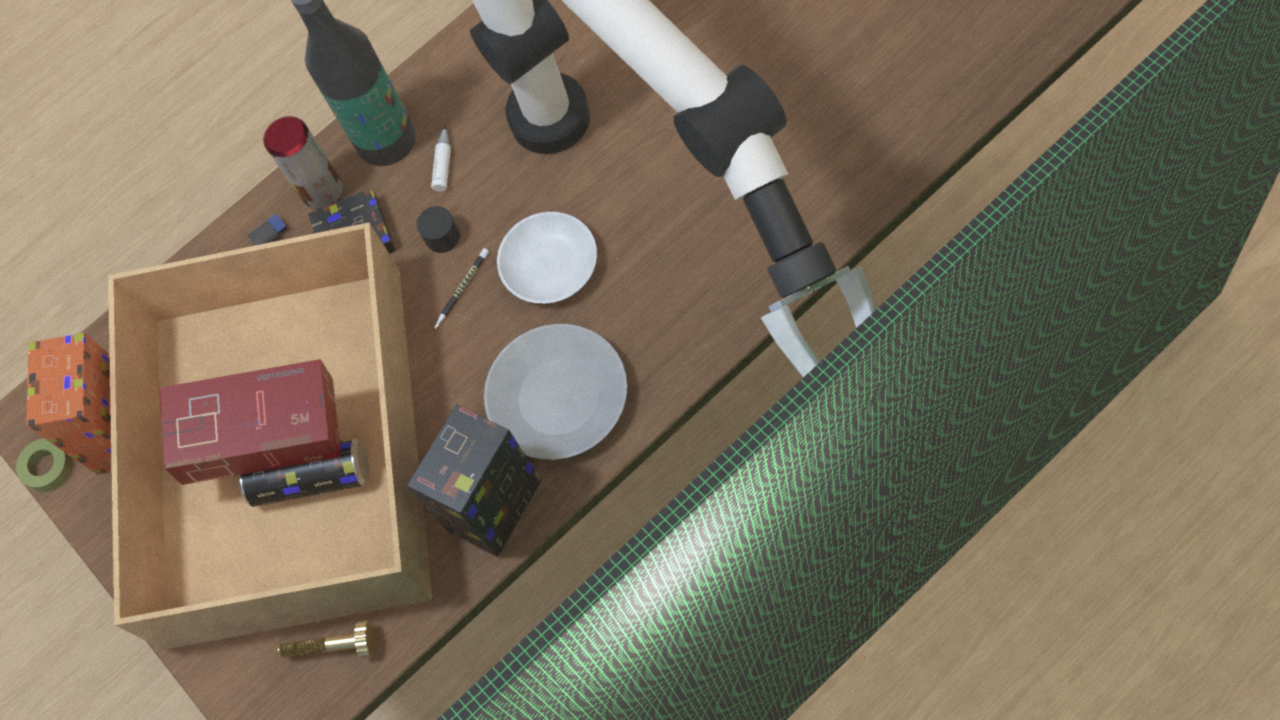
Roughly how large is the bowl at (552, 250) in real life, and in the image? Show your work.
True size: about 11.3 cm
Edge pixels: (512, 292), (581, 222)
Apparent size = sqrt((581 - 512)^2 + (292 - 222)^2) = 98 px
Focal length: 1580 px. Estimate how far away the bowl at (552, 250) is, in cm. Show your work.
Depth = focal length * true size / apparent size = 1580 * 11.3 / 98 = 182.2 cm
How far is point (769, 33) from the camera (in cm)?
189.6
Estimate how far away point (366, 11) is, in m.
2.953
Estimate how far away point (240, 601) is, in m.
1.588
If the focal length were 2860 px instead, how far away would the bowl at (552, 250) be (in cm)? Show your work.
Depth = focal length * true size / apparent size = 2860 * 11.3 / 98 = 329.8 cm
